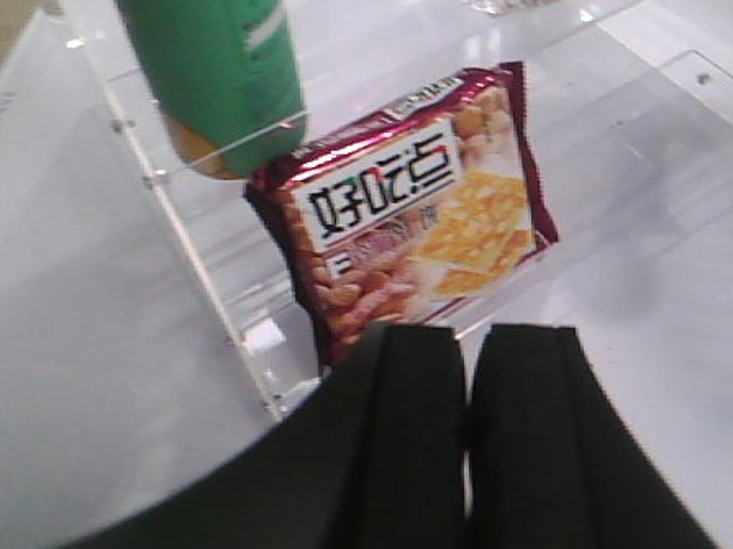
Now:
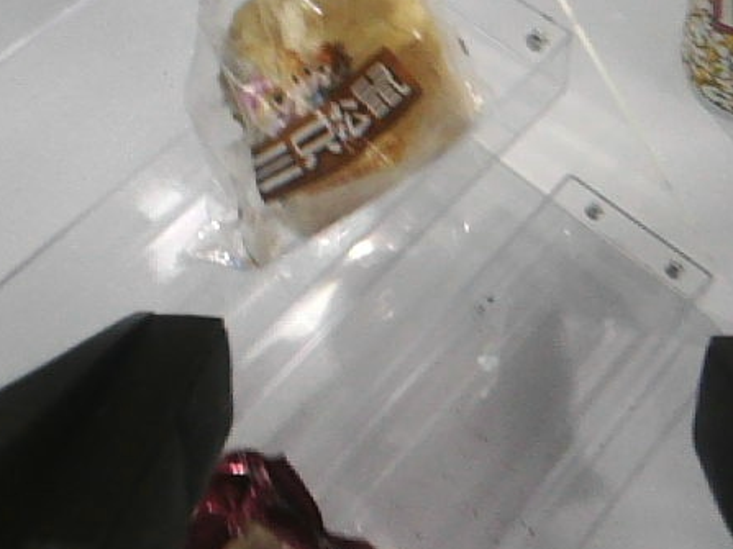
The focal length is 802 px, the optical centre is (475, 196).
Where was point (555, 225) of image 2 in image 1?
[671, 93]
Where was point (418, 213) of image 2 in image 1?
[579, 70]
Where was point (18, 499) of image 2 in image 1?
on the gripper
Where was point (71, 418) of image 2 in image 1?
on the gripper
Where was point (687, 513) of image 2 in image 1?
out of view
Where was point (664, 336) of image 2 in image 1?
out of view
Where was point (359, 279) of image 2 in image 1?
hidden
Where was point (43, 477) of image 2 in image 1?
on the gripper
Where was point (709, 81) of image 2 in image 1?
out of view
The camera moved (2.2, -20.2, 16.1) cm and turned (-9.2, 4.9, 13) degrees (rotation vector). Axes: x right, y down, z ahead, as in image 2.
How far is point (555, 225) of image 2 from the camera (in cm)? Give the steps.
Same point in image 1: (671, 93)
Lens distortion: small
With the camera's turn undone = (671, 93) rotated by (9.2, -4.9, -13) degrees = (563, -73)
Parallax in y = -73 - 225 = -298 px
Pixels from centre = -73 - 196 = -269 px
Depth = (focal length × move down - pixels from centre × move ahead) / parallax = (802 × (-20.2) - (-269) × 16.1) / (-298) = (-16200.4 - (-4330.9)) / (-298) = -11869.5 / (-298) = 39.8 cm
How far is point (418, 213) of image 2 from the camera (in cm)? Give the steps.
Same point in image 1: (579, 70)
Lens distortion: small
With the camera's turn undone = (579, 70) rotated by (9.2, -4.9, -13) degrees = (466, -78)
Parallax in y = -78 - 213 = -291 px
Pixels from centre = -78 - 196 = -274 px
Depth = (focal length × move down - pixels from centre × move ahead) / parallax = (802 × (-20.2) - (-274) × 16.1) / (-291) = (-16200.4 - (-4411.4)) / (-291) = -11789 / (-291) = 40.5 cm
